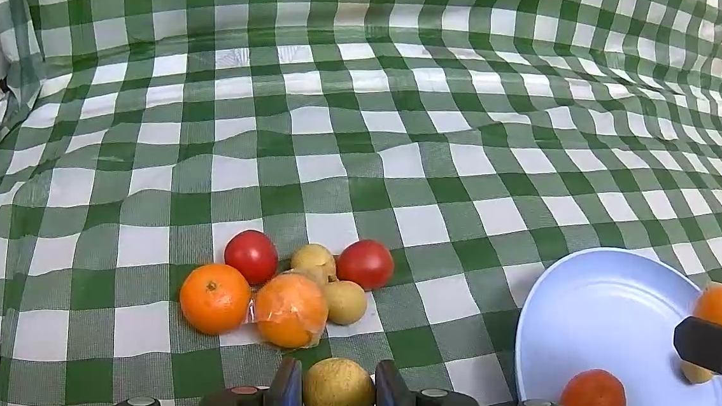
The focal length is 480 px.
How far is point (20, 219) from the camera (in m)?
0.271
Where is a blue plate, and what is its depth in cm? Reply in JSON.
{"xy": [607, 309], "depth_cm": 28.3}
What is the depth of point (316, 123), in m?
0.373
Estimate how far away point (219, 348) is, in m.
0.247
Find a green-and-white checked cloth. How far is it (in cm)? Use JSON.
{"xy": [497, 53], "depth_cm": 48.6}
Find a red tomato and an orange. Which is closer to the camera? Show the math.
Red tomato: pixel (366, 263), depth ≈ 27.8 cm
Orange: pixel (214, 292), depth ≈ 23.8 cm
Depths: 23.8 < 27.8
Closer to the camera: orange
